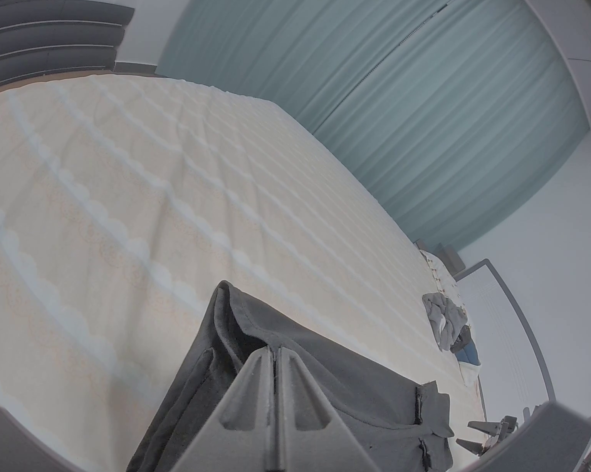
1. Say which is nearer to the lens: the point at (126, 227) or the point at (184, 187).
the point at (126, 227)
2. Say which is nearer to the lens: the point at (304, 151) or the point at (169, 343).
the point at (169, 343)
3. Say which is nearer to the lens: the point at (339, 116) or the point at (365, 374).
the point at (365, 374)
